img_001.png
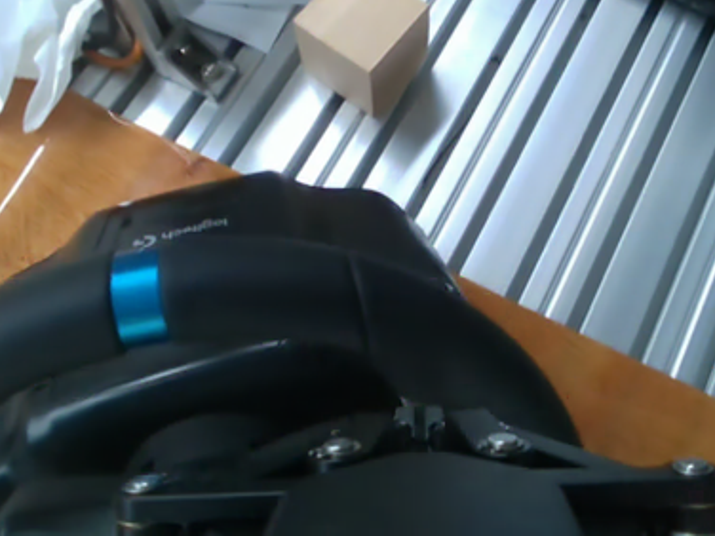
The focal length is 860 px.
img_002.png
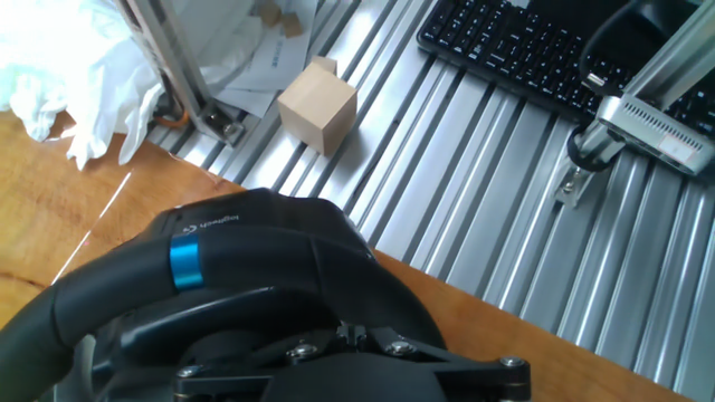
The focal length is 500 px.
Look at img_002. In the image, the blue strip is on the left.
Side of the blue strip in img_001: left.
